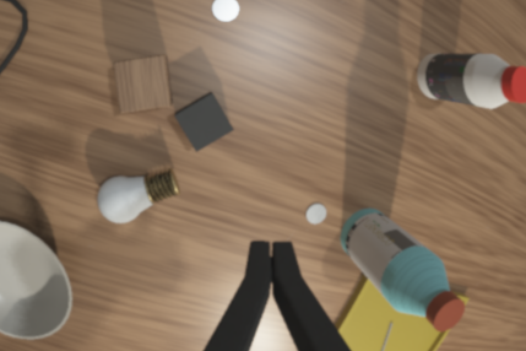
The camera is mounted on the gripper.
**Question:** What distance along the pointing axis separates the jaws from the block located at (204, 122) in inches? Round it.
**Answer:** 7 inches.

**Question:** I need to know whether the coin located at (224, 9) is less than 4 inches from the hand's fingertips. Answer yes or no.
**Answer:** No.

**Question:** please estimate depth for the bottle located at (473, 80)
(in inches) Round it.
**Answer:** 10 inches.

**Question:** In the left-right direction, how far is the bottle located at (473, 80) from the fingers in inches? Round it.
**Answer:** 7 inches right.

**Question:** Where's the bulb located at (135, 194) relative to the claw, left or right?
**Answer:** Left.

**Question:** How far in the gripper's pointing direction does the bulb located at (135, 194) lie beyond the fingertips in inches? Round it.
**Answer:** 6 inches.

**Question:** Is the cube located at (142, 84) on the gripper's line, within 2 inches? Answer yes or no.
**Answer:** No.

